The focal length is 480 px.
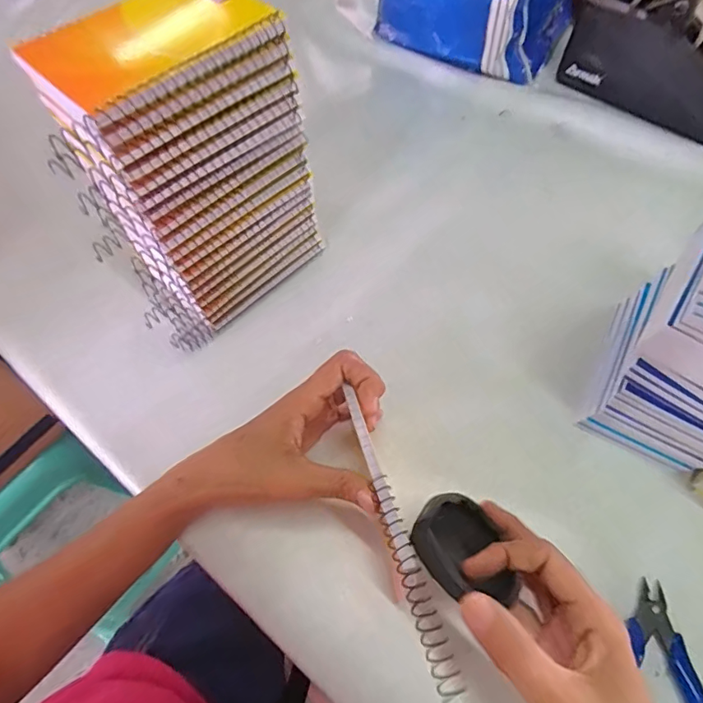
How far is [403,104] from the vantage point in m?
0.566

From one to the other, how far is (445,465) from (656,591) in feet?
0.528

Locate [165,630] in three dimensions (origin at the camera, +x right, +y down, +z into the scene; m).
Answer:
(-0.177, 0.266, 0.468)

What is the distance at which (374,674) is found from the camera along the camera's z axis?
11.95 inches

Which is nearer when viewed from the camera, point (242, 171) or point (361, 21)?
point (242, 171)

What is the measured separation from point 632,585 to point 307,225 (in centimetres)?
36.9

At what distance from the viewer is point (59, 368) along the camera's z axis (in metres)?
0.401

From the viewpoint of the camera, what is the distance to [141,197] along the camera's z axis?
0.968 feet

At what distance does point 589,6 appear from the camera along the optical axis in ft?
1.638

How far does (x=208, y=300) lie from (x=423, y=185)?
260mm

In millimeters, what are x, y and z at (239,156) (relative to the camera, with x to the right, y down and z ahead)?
(-75, -131, 329)

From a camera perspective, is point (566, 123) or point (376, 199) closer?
point (376, 199)

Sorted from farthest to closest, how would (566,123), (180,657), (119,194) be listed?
(566,123), (180,657), (119,194)

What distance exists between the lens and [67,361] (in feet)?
1.317

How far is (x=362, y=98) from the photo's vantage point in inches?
22.37

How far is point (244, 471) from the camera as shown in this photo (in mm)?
301

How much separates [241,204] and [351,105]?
0.947 feet

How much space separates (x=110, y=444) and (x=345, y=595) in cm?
21.1

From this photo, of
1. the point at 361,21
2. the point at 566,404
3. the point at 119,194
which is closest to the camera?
the point at 119,194

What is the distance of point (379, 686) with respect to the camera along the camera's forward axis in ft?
0.987

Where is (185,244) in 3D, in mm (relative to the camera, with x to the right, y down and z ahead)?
(-114, -73, 339)

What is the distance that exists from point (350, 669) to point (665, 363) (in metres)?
0.283

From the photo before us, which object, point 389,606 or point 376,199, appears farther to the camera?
point 376,199
